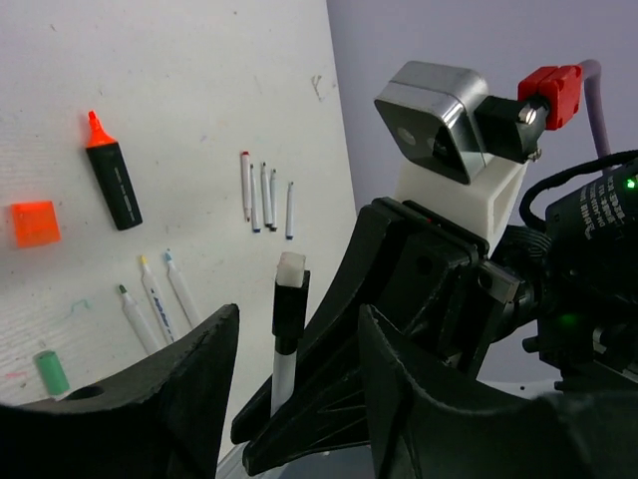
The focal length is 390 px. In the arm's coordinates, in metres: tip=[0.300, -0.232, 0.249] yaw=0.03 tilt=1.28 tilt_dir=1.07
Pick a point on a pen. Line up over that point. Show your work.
Pen: pixel (283, 371)
Where the gripper would land: (13, 299)
Error right in the image: about 0.001 m
Error up in the image: about -0.026 m
Image right, in the arm's axes = (cos(yaw), sin(yaw)) = (cos(0.03), sin(0.03)) = (1.000, 0.030)
Image up, in the arm's axes = (-sin(yaw), cos(yaw)) = (-0.030, 1.000)
Move = error right * image right + error up * image up = 0.001 * (1.000, 0.030) + (-0.026) * (-0.030, 1.000) = (0.002, -0.026) m
Target = tip + move = (0.300, -0.232) + (0.002, -0.026) = (0.302, -0.258) m
Length of the move = sqrt(0.002^2 + (-0.026)^2) = 0.026 m
Lined up to begin with (within 0.02 m)? 0.026 >= 0.02, so no
